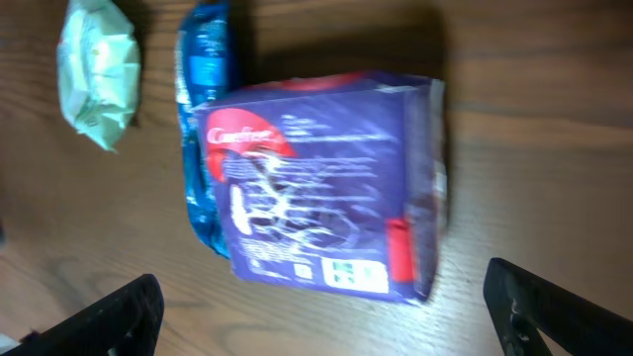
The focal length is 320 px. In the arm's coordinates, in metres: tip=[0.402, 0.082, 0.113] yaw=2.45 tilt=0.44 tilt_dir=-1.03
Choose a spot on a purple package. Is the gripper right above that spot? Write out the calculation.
Purple package: at (321, 147)
Going straight down, the gripper lands at: (373, 211)
Offset right in the picture ≈ -0.026 m
Offset up in the picture ≈ 0.029 m
Picture right, in the arm's axes = (cos(yaw), sin(yaw)) = (cos(2.45), sin(2.45)) = (-0.770, 0.638)
Picture up, in the arm's axes = (-sin(yaw), cos(yaw)) = (-0.638, -0.770)
Move = offset right · picture right + offset up · picture up = -0.026 · (-0.770, 0.638) + 0.029 · (-0.638, -0.770) = (0.002, -0.039) m
Target = tip + move = (0.402, 0.082) + (0.002, -0.039) = (0.404, 0.043) m
Distance to move = √(0.002² + (-0.039)²) = 0.039 m
Lined up (within 0.02 m)? 0.039 ≥ 0.02, so no
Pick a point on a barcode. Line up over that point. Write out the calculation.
Barcode: at (359, 275)
Going straight down, the gripper lands at: (373, 211)
Offset right in the picture ≈ -0.006 m
Offset up in the picture ≈ -0.040 m
Picture right, in the arm's axes = (cos(yaw), sin(yaw)) = (cos(2.45), sin(2.45)) = (-0.770, 0.638)
Picture up, in the arm's axes = (-sin(yaw), cos(yaw)) = (-0.638, -0.770)
Move = offset right · picture right + offset up · picture up = -0.006 · (-0.770, 0.638) + (-0.040) · (-0.638, -0.770) = (0.030, 0.027) m
Target = tip + move = (0.402, 0.082) + (0.030, 0.027) = (0.432, 0.109) m
Distance to move = √(0.030² + 0.027²) = 0.040 m
Lined up before the move (within 0.02 m)? 0.040 ≥ 0.02, so no
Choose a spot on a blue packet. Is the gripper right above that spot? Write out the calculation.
Blue packet: at (205, 68)
Going straight down, the gripper lands at: (373, 211)
Offset right in the picture ≈ -0.114 m
Offset up in the picture ≈ 0.068 m
Picture right, in the arm's axes = (cos(yaw), sin(yaw)) = (cos(2.45), sin(2.45)) = (-0.770, 0.638)
Picture up, in the arm's axes = (-sin(yaw), cos(yaw)) = (-0.638, -0.770)
Move = offset right · picture right + offset up · picture up = -0.114 · (-0.770, 0.638) + 0.068 · (-0.638, -0.770) = (0.044, -0.125) m
Target = tip + move = (0.402, 0.082) + (0.044, -0.125) = (0.446, -0.043) m
Distance to move = √(0.044² + (-0.125)²) = 0.133 m
Lined up (within 0.02 m)? 0.133 ≥ 0.02, so no
